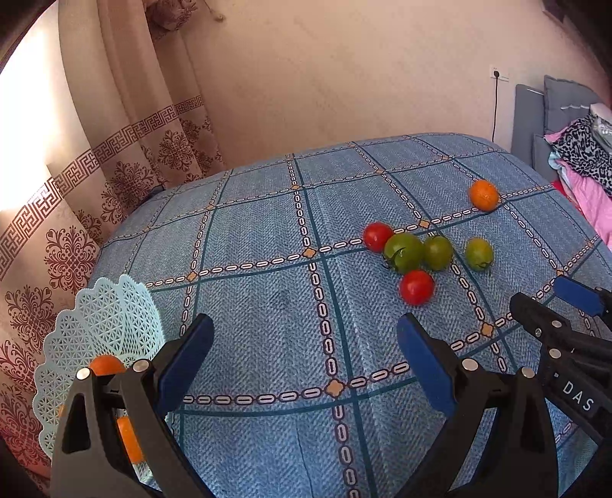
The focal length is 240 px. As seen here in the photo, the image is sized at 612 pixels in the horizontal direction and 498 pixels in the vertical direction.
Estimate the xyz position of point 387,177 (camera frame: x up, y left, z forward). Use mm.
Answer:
(103, -118, 302)

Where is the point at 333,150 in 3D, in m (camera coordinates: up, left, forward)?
(0.191, -0.057, 0.414)

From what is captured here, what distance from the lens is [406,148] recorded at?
367mm

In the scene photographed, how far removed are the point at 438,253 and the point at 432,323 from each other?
0.190 feet

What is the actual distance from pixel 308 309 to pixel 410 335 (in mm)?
104

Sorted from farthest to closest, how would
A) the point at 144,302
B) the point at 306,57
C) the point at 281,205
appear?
the point at 306,57 > the point at 281,205 > the point at 144,302

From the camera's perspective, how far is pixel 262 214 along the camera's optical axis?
0.29 metres

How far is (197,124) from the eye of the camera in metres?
0.82

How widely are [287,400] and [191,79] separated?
1.08 metres

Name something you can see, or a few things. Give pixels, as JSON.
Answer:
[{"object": "pale blue lattice basket", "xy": [100, 318]}]

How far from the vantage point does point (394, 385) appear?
0.417 ft

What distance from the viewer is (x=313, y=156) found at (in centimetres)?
40.7

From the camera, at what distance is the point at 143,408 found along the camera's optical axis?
0.04 meters

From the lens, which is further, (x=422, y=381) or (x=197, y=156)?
(x=197, y=156)

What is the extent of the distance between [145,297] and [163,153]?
610 mm

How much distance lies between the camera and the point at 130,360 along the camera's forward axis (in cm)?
16.3

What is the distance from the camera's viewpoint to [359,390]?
0.13m

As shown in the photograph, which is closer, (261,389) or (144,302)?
(261,389)
